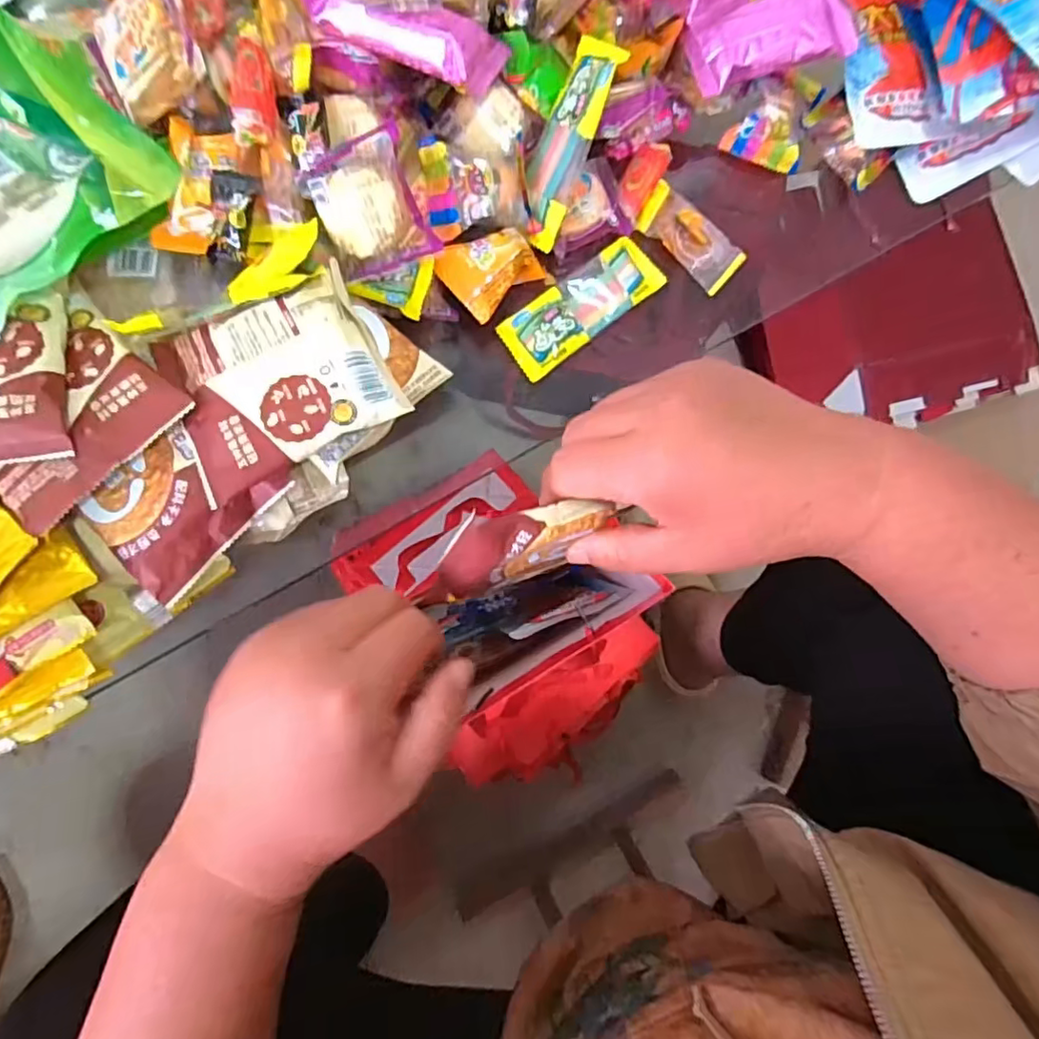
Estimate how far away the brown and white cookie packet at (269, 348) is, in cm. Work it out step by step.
Edges: (156, 360), (340, 273)
Actual size ≈ 9.9 cm
Apparent size = √((340 − 156)² + (360 − 273)²) = 204 px
Focal length ≈ 600 px
Distance = focal length × actual size / apparent size = 600 × 9.9 / 204 = 29.1 cm
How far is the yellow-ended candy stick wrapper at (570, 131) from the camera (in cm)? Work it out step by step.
Edges: (610, 42), (531, 244)
Actual size ≈ 11.6 cm
Apparent size = √((610 − 531)² + (244 − 42)²) = 217 px
Distance = focal length × actual size / apparent size = 600 × 11.6 / 217 = 32.1 cm
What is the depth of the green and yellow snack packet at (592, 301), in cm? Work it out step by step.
Edges: (511, 357), (647, 255)
Actual size ≈ 10.0 cm
Apparent size = √((647 − 511)² + (357 − 255)²) = 170 px
Distance = focal length × actual size / apparent size = 600 × 10.0 / 170 = 35.3 cm
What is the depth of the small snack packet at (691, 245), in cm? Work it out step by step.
Edges: (647, 199), (732, 277)
Actual size ≈ 6.9 cm
Apparent size = √((732 − 647)² + (277 − 199)²) = 115 px
Distance = focal length × actual size / apparent size = 600 × 6.9 / 115 = 36.0 cm
